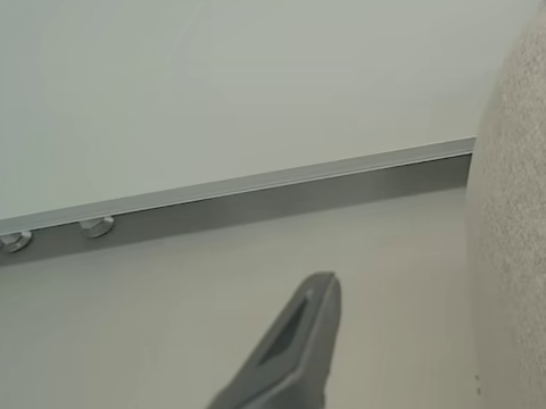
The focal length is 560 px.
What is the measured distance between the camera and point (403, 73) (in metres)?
0.566

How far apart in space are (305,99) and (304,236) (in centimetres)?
17.8

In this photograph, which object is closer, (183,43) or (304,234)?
(183,43)

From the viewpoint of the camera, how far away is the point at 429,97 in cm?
57.8

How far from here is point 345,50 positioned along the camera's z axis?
0.561 m

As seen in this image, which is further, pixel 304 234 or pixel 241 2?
pixel 304 234

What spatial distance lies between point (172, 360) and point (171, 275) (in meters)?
0.131

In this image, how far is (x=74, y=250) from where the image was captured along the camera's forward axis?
0.812 metres

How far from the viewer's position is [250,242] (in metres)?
0.720

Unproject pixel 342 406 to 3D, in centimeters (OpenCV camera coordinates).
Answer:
(6.1, 18.6, 49.8)

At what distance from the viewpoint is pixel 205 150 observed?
651 millimetres

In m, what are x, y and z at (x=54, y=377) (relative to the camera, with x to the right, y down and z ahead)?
(-0.227, 0.186, 0.645)

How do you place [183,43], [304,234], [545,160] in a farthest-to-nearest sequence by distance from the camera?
1. [304,234]
2. [183,43]
3. [545,160]

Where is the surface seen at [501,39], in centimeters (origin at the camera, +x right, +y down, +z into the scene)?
(22.0, -16.6, 53.0)

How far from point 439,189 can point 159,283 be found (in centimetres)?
36.0

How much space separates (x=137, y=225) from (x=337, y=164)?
0.311 metres

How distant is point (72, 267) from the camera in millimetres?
786

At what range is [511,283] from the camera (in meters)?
0.193

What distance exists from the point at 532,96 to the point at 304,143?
424mm

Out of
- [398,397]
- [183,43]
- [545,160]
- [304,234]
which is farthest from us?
[304,234]

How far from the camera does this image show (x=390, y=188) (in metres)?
0.720

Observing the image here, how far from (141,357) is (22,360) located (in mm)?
144

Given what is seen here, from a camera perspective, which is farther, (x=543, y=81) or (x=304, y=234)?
(x=304, y=234)
